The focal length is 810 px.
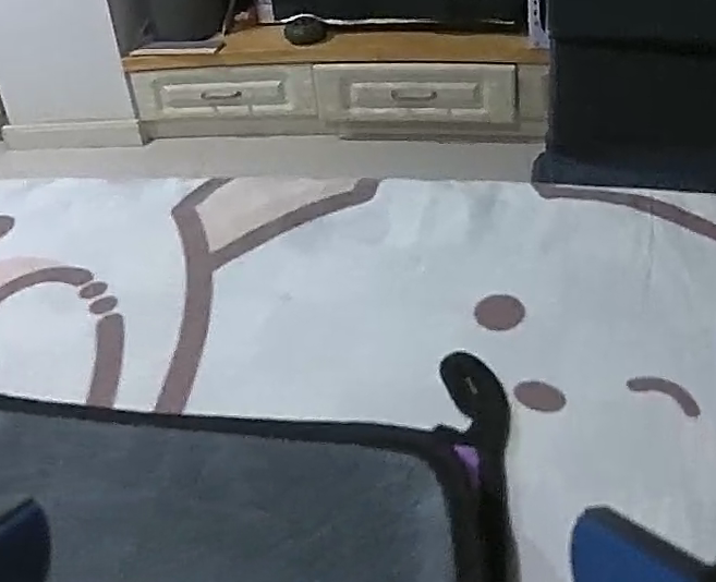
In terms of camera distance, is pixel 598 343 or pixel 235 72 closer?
pixel 598 343

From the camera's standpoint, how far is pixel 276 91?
6.566 feet

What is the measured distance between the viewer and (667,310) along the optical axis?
304mm

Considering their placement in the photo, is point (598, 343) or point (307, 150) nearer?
point (598, 343)

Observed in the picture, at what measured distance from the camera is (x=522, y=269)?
331 millimetres

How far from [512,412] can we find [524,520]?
4.5 cm

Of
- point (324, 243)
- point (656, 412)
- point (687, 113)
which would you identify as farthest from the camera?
point (687, 113)

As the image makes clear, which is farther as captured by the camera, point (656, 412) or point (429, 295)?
point (429, 295)

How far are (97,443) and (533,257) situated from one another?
190 millimetres

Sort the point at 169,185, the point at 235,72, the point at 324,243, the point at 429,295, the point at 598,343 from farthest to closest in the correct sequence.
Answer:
the point at 235,72, the point at 169,185, the point at 324,243, the point at 429,295, the point at 598,343

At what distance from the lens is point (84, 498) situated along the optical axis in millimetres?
246

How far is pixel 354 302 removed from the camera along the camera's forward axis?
12.80 inches

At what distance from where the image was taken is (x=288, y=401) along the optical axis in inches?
11.19

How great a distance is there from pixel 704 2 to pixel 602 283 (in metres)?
0.705

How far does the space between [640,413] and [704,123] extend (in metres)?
0.814

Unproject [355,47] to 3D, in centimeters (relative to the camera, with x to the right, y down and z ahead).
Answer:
(-0.2, -59.9, 193.7)

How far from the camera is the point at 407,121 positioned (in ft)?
6.514

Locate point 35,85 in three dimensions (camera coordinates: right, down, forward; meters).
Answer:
(-0.905, -0.590, 2.119)

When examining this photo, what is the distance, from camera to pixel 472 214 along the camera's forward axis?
1.204 ft

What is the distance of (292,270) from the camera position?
34.5 cm

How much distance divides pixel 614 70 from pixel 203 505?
84.9 cm

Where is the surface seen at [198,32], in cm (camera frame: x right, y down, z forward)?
(-40.9, -67.8, 201.6)

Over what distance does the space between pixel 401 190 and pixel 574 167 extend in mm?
683
